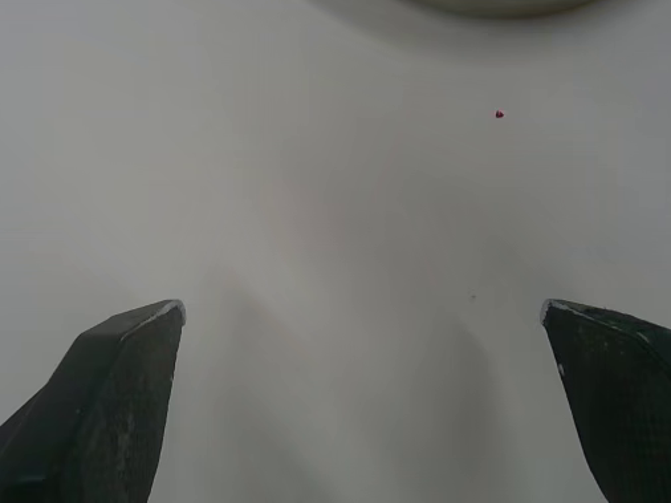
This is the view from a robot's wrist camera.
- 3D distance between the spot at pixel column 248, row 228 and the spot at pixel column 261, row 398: 44 millimeters.
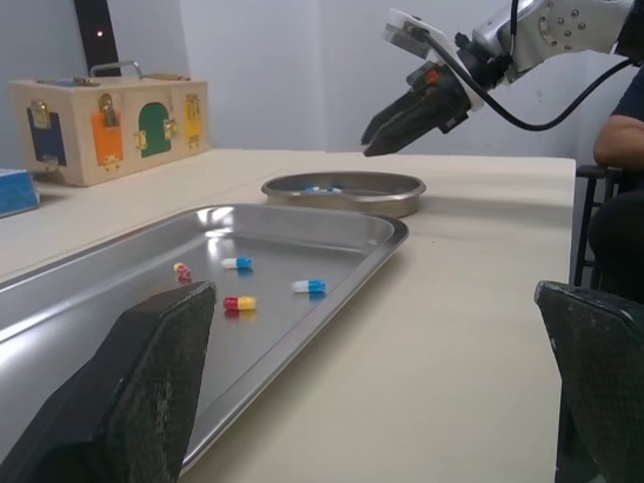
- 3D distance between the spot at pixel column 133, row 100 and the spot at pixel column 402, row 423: 617 millimeters.
